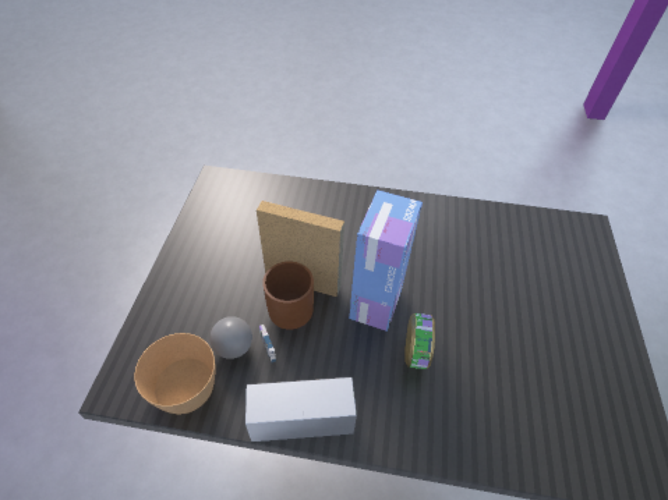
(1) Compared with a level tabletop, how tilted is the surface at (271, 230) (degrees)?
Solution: roughly 90 deg
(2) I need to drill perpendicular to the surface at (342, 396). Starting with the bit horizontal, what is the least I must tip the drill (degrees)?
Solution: roughly 90 deg
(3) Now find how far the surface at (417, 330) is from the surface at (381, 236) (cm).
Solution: roughly 17 cm
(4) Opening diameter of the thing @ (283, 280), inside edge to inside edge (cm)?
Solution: roughly 7 cm
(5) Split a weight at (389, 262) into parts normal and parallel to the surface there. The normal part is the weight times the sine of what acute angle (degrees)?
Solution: roughly 0 deg
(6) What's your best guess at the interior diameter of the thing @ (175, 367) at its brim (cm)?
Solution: roughly 11 cm
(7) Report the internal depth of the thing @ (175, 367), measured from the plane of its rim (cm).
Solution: roughly 6 cm
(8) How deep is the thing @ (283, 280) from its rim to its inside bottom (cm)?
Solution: roughly 8 cm
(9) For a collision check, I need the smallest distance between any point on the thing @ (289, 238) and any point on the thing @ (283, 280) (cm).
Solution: roughly 1 cm
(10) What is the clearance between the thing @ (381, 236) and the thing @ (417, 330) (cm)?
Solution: roughly 3 cm
